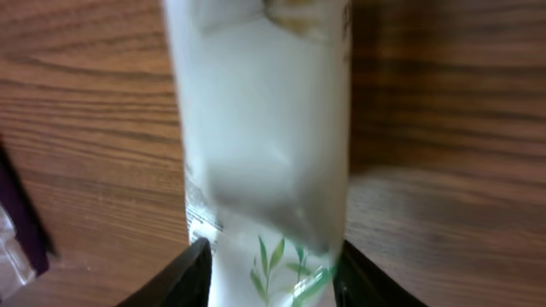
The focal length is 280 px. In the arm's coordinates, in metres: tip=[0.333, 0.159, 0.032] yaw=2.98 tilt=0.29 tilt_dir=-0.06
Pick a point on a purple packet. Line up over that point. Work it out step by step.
Purple packet: pixel (23, 258)
Spot straight below the gripper: (293, 196)
Offset right in the image ≈ -0.192 m
Offset up in the image ≈ -0.085 m
Image right, in the arm's axes = (cos(yaw), sin(yaw)) = (cos(2.98), sin(2.98)) = (-0.987, 0.161)
Image up, in the arm's axes = (-sin(yaw), cos(yaw)) = (-0.161, -0.987)
Move = offset right × image right + offset up × image up = -0.192 × (-0.987, 0.161) + (-0.085) × (-0.161, -0.987) = (0.203, 0.053) m
New position = tip + move = (0.333, 0.159) + (0.203, 0.053) = (0.536, 0.212) m
Distance to move = √(0.203² + 0.053²) = 0.210 m
Lined up to begin with (within 0.02 m)? 0.210 ≥ 0.02, so no
